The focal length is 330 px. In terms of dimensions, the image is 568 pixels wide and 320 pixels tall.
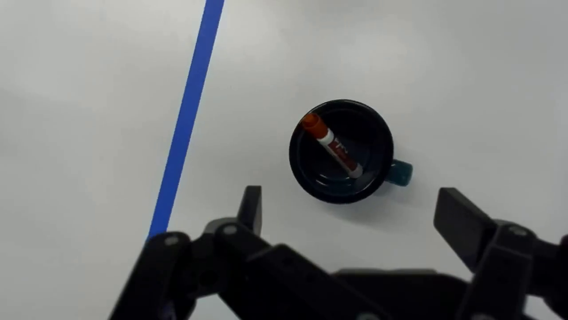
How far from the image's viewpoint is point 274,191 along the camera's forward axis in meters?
0.423

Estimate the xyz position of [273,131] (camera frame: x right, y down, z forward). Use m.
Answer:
(-0.016, -0.039, 0.418)

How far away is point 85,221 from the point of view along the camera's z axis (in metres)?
0.461

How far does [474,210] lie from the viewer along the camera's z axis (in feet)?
0.430

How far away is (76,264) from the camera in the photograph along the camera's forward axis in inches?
18.41

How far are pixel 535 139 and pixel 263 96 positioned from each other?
12.90 inches

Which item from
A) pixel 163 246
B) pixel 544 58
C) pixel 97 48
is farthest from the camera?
pixel 97 48

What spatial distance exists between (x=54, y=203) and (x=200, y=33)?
31.8cm

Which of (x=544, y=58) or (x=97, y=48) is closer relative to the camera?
(x=544, y=58)

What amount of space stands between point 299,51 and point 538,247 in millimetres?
346

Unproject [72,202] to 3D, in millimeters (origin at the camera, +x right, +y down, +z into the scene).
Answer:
(-302, 57, 461)

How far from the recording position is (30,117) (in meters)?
0.460

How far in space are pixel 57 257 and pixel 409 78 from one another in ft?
1.778

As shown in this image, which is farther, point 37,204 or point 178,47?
point 37,204

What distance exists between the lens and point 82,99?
0.448 m

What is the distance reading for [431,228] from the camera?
15.85 inches

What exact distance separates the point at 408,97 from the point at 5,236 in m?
0.598

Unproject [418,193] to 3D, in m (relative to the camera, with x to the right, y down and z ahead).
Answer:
(0.163, 0.039, 0.401)

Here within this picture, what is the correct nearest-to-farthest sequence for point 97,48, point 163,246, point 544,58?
point 163,246, point 544,58, point 97,48

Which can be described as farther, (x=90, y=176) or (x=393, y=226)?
(x=90, y=176)

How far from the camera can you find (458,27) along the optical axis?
382 millimetres

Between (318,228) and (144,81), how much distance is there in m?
0.301

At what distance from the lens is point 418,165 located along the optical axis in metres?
0.399
